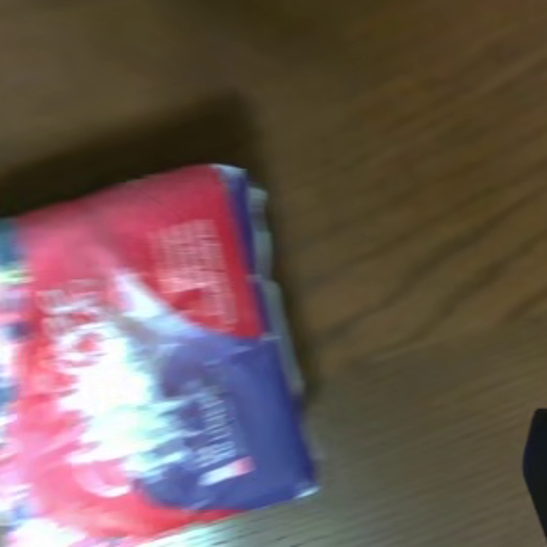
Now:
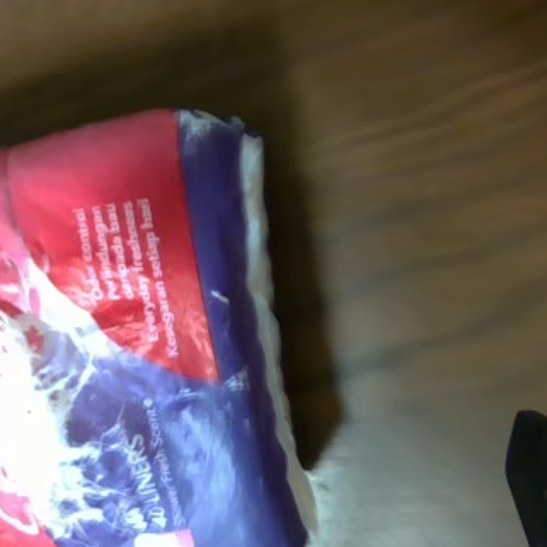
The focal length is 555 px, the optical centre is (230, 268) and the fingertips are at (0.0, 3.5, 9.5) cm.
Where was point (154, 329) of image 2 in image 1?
[214, 307]
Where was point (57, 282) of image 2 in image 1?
[140, 283]
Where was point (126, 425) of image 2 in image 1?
[199, 383]
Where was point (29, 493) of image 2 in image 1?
[122, 453]
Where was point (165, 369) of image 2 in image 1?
[225, 334]
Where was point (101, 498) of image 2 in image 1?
[186, 439]
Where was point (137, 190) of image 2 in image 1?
[194, 213]
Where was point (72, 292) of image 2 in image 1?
[151, 289]
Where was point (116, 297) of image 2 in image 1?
[189, 288]
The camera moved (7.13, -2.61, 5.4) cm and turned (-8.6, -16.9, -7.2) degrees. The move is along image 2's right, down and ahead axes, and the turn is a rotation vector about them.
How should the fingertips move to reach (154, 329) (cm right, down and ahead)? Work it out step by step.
Same point in image 1: (214, 307)
Lens distortion: small
With the camera's turn undone = (214, 307) rotated by (8.6, 16.9, 7.2) degrees = (382, 231)
Shift in x = 382 - 154 = 228 px
Pixels from centre = 382 - 230 = 152 px
Depth = (focal length * move right - pixels from centre * move ahead) / shift = (555 * 7.13 - 152 * 5.4) / 228 = (3957.15 - 820.8) / 228 = 3136.35 / 228 = 13.8 cm
Right of the camera = (x - centre x) * depth / focal length = (154 - 230) * 13.8 / 555 = -1.9 cm
Down from the camera = (y - centre y) * depth / focal length = (329 - 268) * 13.8 / 555 = 1.5 cm
Offset = (right, down, depth) - fingertips = (-1.9, 1.5, 13.8) - (0.0, 3.5, 9.5) = (-1.9, -2.0, 4.3) cm
Between the fingers? no
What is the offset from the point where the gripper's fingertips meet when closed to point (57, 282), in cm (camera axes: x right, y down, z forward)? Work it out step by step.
Same point in image 1: (140, 283)
Lens distortion: small
With the camera's turn undone = (140, 283) rotated by (8.6, 16.9, 7.2) degrees = (309, 198)
Shift in x = 309 - 57 = 252 px
Pixels from centre = 309 - 230 = 79 px
Depth = (focal length * move right - pixels from centre * move ahead) / shift = (555 * 7.13 - 79 * 5.4) / 252 = (3957.15 - 426.6) / 252 = 3530.55 / 252 = 14.0 cm
Right of the camera = (x - centre x) * depth / focal length = (57 - 230) * 14.0 / 555 = -4.4 cm
Down from the camera = (y - centre y) * depth / focal length = (282 - 268) * 14.0 / 555 = 0.4 cm
Offset = (right, down, depth) - fingertips = (-4.4, 0.4, 14.0) - (0.0, 3.5, 9.5) = (-4.4, -3.1, 4.5) cm
Between the fingers? no
